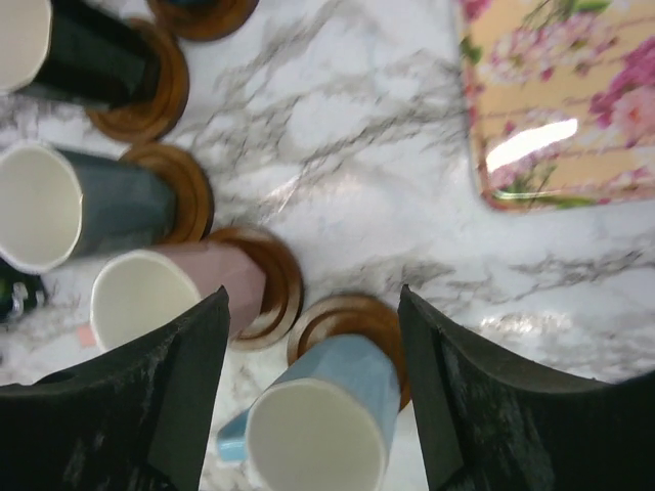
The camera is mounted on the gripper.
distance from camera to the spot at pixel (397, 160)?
30.8 centimeters
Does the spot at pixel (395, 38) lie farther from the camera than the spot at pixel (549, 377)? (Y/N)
Y
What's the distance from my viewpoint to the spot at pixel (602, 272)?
28.0 centimeters
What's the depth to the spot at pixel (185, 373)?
10.3 centimeters
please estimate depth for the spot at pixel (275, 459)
22.3 centimeters
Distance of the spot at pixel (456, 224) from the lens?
30.2 centimeters
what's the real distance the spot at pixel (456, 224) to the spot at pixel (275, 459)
20.1 centimeters
